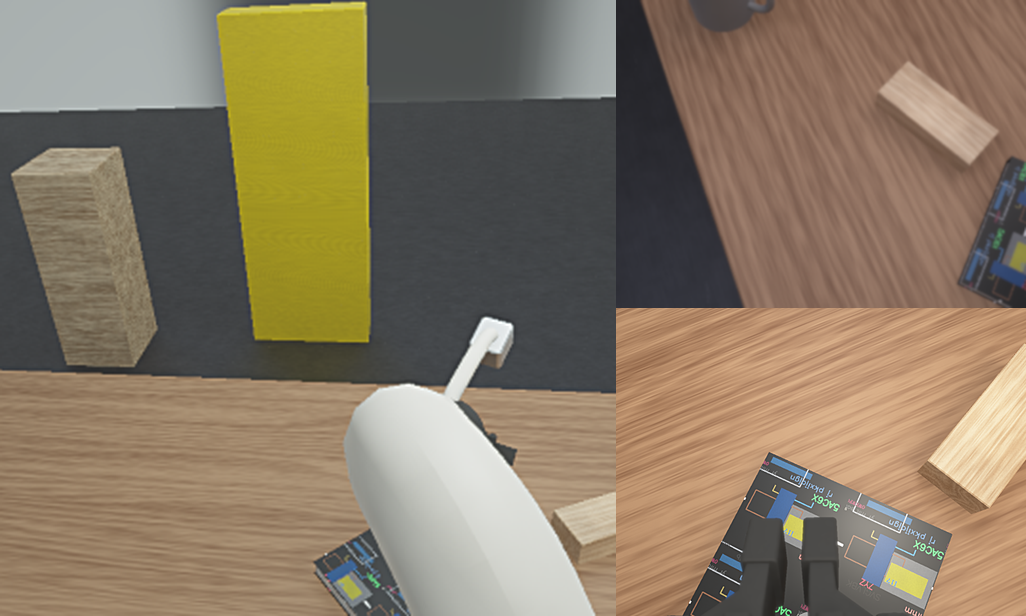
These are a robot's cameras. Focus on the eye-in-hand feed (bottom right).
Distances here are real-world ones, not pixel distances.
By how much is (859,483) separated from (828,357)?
0.121 meters

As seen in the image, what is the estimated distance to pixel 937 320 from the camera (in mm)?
321

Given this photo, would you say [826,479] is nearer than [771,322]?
Yes

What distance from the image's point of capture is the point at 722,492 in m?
0.282

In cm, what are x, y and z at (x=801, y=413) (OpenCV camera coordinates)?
(-1.7, -4.3, 30.0)

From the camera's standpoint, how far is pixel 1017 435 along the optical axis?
9.92 inches

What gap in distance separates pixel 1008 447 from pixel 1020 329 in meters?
0.136

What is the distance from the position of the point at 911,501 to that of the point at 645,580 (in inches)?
8.55

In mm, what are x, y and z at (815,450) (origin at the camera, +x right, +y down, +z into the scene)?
(-5, -10, 290)

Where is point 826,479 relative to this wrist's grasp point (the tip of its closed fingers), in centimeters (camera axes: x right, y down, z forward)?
(1.3, -1.3, 15.0)

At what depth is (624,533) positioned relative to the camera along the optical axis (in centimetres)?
27.6

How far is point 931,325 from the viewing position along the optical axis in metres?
0.320

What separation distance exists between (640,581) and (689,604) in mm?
54

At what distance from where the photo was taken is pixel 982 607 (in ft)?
0.828

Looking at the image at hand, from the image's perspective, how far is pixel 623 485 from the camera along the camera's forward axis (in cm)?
28.7

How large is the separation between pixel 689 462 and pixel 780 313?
0.165 meters

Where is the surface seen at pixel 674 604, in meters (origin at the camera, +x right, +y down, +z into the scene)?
(-0.111, 0.108, 0.260)

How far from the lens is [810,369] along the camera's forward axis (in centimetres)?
31.1

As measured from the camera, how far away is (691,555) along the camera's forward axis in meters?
0.269

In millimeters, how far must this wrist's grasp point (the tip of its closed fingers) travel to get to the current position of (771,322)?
269

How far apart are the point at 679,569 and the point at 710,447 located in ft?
0.331
